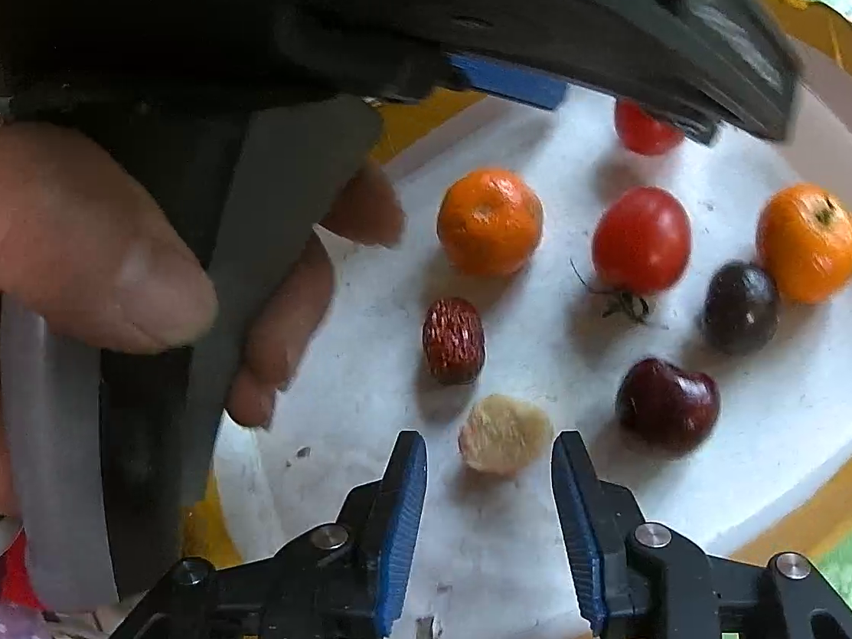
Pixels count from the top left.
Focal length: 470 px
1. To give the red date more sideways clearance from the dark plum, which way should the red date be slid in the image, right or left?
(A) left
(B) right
A
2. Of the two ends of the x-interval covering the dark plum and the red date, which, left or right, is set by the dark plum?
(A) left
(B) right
B
